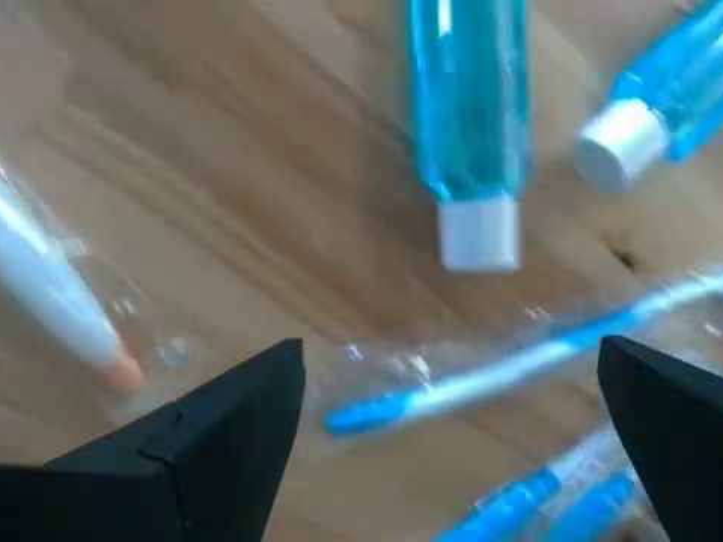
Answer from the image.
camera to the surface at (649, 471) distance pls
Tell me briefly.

Somewhere near 0.083 meters.

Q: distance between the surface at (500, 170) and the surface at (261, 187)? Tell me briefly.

About 0.066 meters, straight-line.

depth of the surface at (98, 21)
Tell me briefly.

About 0.125 meters from the camera.

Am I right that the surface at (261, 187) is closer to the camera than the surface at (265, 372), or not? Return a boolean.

False

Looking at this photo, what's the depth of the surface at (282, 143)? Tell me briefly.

Roughly 0.137 meters.

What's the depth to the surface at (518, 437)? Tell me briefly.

Depth: 0.165 meters.

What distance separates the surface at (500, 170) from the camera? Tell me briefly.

About 0.133 meters.

